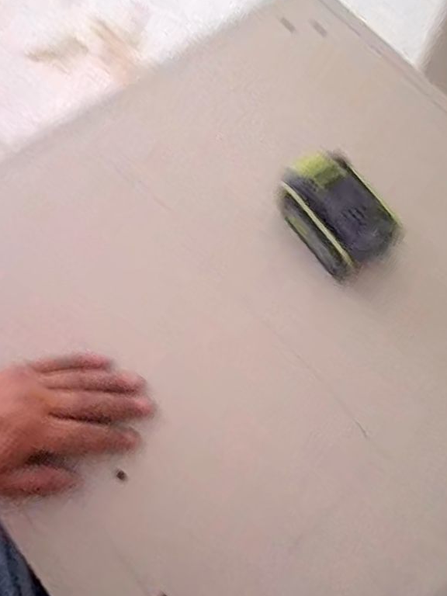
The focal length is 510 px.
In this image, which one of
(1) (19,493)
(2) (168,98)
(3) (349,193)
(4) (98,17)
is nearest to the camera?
(1) (19,493)

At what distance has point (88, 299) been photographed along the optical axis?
729 mm

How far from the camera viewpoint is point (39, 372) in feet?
1.482

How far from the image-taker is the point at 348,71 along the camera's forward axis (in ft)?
2.195

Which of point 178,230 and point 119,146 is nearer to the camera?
point 119,146

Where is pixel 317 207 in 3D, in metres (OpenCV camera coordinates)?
(0.091, -0.086, 0.490)

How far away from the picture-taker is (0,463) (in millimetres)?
424

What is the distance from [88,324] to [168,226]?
0.179 m

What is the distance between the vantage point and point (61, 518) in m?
0.441

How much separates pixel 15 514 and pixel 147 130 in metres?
0.467

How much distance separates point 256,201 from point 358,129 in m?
0.172

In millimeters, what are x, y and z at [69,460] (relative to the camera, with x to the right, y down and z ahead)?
(-132, 141, 445)

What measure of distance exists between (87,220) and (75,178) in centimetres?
5.8

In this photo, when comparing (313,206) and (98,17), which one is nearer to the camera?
(313,206)

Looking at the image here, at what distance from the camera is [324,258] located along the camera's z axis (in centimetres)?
51.0

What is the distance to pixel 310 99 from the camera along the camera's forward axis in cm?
68.9

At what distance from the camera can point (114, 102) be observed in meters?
0.632

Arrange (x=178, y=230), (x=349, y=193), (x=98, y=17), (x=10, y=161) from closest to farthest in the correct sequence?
1. (x=349, y=193)
2. (x=10, y=161)
3. (x=178, y=230)
4. (x=98, y=17)

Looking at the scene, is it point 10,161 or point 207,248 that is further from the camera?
point 207,248

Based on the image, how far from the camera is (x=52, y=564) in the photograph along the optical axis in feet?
1.411

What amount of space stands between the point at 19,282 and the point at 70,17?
0.717 metres

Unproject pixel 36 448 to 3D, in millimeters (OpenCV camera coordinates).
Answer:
(-155, 126, 431)

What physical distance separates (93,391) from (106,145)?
13.36 inches
